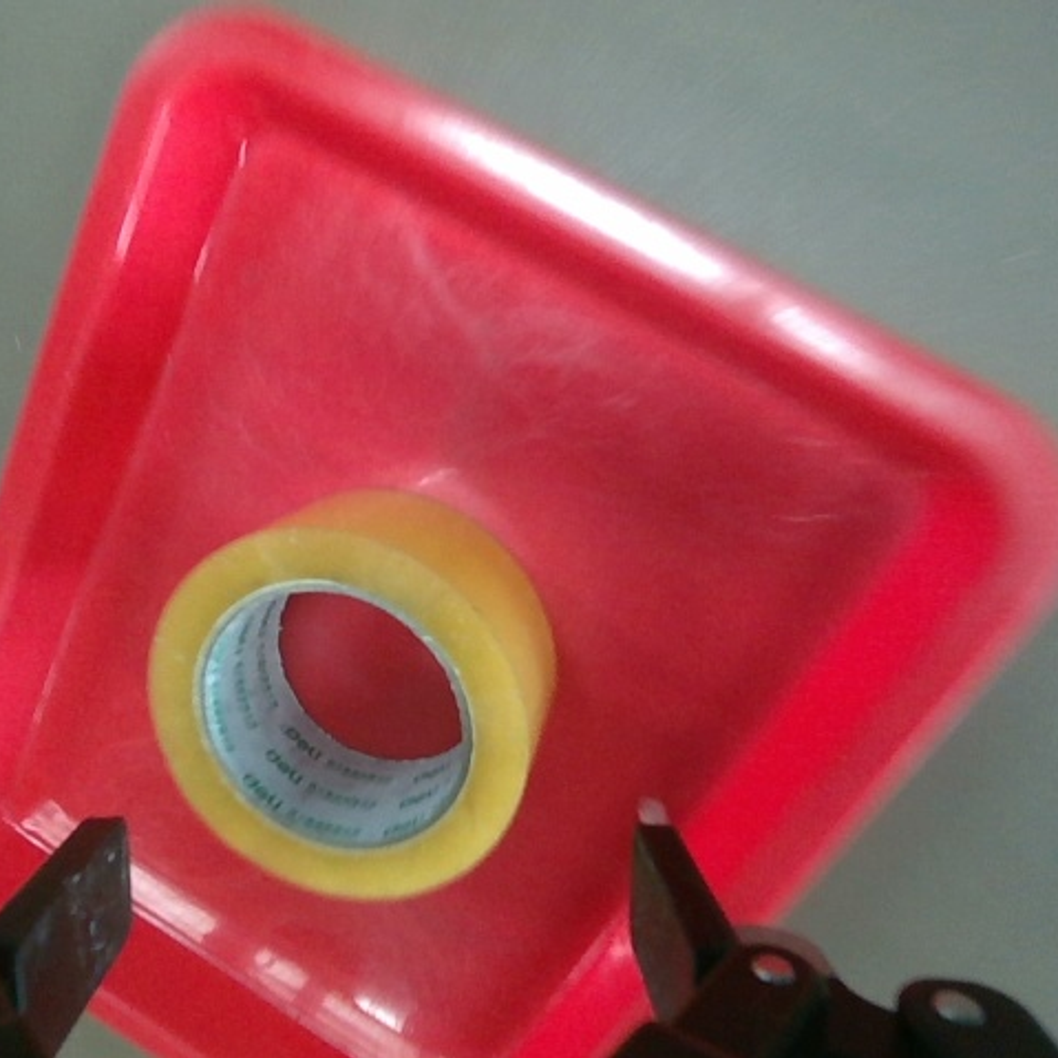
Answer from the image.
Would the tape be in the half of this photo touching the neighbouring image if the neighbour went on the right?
no

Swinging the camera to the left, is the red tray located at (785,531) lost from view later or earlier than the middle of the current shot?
earlier

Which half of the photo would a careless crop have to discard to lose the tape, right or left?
left

